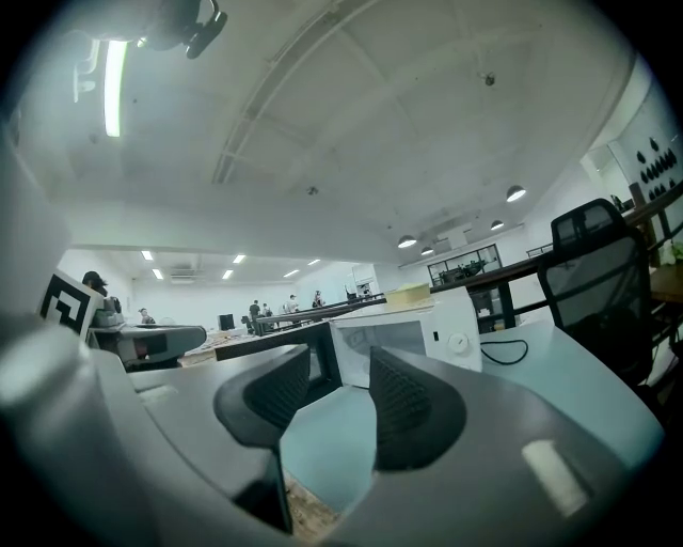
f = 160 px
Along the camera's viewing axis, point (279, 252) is three hundred thirteen centimetres out.
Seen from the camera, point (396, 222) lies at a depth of four hundred eighty-three centimetres.
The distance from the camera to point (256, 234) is two hundred eighty-five centimetres.
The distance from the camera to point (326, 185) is three hundred twenty-seven centimetres.
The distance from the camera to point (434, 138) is two hundred twenty-four centimetres.
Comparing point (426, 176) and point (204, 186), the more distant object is point (426, 176).
